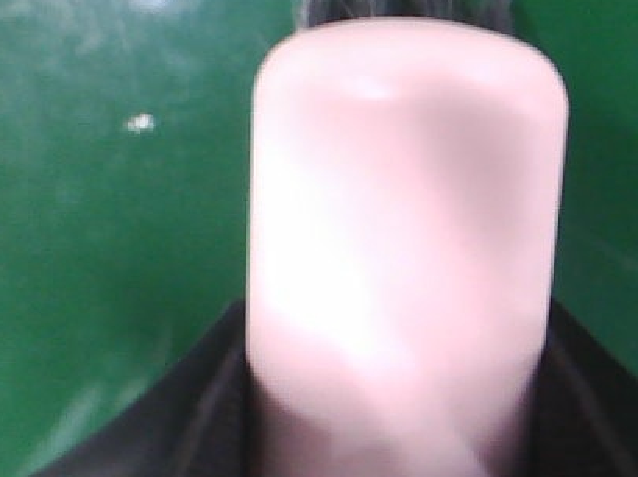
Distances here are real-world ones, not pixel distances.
est. distance pixel 186,259 to pixel 584,72: 88 mm
estimated depth of pixel 367,38: 94 mm
distant one of pixel 225,153, pixel 231,310: Pixel 225,153
how much farther pixel 584,72 is than pixel 496,83: 53 mm
d(pixel 231,310, pixel 105,53): 64 mm
pixel 105,53 depth from viewpoint: 148 mm
pixel 225,153 → pixel 367,38 length: 65 mm
pixel 186,259 depth: 163 mm
